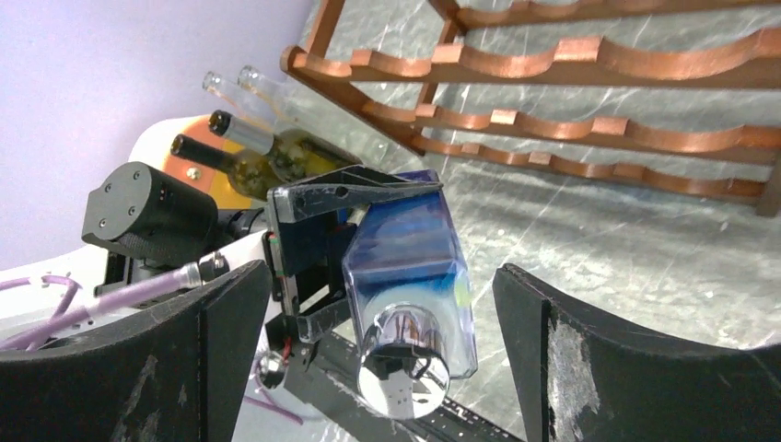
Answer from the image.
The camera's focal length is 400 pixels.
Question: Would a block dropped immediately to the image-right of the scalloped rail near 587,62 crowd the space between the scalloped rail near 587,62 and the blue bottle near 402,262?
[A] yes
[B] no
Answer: B

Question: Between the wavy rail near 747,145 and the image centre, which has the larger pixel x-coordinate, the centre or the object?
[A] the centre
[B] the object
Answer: B

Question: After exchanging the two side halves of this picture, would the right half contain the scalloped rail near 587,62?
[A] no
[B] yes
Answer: A

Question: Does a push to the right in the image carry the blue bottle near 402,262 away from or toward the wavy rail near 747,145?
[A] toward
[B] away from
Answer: A

